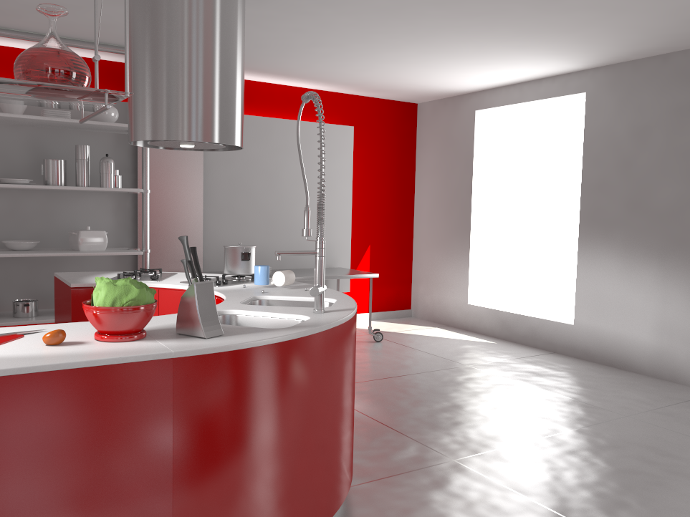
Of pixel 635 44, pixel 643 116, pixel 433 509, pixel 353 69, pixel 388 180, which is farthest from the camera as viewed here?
pixel 388 180

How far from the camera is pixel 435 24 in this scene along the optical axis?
4403mm

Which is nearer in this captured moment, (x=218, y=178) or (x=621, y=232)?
(x=621, y=232)

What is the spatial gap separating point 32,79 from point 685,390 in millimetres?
4814

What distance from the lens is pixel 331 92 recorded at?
7.02m

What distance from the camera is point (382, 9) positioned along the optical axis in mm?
4104

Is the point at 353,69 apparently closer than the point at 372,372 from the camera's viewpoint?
No

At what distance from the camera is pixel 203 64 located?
3.37 metres

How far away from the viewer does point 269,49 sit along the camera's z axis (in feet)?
17.1

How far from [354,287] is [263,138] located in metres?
2.08

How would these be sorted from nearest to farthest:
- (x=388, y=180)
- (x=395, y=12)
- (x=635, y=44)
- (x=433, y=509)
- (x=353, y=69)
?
(x=433, y=509) < (x=395, y=12) < (x=635, y=44) < (x=353, y=69) < (x=388, y=180)

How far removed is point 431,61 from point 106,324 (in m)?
4.29

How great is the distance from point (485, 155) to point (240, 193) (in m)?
2.71

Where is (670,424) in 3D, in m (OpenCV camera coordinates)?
(2.06, 1.05, 4.01)

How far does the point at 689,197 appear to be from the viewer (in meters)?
4.88

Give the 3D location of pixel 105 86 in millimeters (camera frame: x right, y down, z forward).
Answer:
(-2168, -1561, 5771)

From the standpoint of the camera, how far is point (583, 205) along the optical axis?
5.70 m

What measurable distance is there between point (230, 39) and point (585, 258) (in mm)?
3758

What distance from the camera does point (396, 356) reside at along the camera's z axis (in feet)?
18.7

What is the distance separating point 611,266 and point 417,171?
2869 millimetres

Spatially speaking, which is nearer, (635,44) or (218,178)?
(635,44)

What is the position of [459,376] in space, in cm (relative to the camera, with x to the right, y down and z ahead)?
(92, 94, 507)

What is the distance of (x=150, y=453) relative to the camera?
187 centimetres
